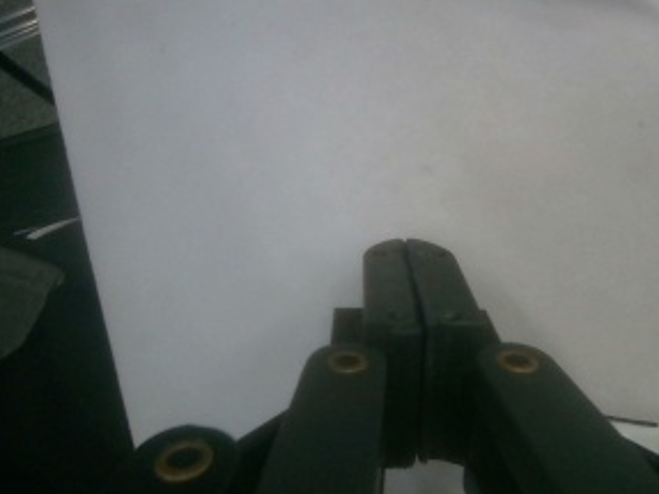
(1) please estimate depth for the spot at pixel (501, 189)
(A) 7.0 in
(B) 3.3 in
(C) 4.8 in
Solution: C
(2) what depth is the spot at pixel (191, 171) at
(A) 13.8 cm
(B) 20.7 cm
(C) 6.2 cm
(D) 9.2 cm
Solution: A
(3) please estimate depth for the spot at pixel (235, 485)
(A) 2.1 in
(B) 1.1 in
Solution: A
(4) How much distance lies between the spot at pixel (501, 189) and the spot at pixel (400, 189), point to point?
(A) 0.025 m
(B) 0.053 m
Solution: A
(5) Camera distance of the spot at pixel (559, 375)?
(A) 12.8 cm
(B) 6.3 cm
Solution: B
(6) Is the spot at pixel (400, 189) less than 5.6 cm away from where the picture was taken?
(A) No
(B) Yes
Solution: A
